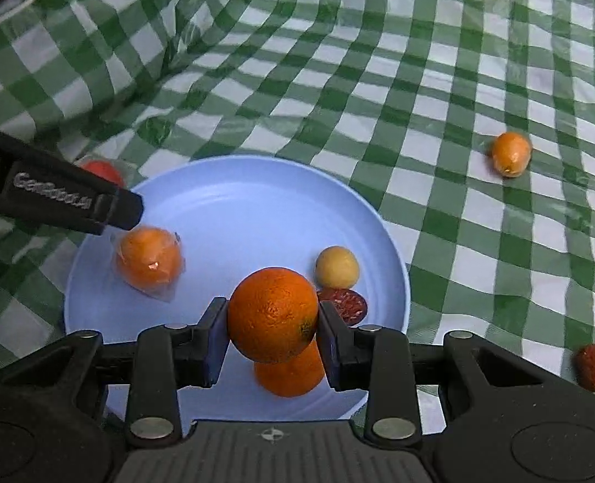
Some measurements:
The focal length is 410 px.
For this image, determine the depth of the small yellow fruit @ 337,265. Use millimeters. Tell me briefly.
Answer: 239 mm.
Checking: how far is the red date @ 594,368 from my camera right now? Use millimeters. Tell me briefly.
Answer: I'd estimate 198 mm.
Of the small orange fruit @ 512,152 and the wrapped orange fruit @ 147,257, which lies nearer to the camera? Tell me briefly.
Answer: the wrapped orange fruit
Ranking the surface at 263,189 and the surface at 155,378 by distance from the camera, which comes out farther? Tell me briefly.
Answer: The surface at 263,189 is further.
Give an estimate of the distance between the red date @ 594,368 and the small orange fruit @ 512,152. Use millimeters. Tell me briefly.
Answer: Roughly 190 mm in a straight line.
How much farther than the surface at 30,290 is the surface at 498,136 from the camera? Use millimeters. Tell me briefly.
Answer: The surface at 498,136 is 109 mm farther back.
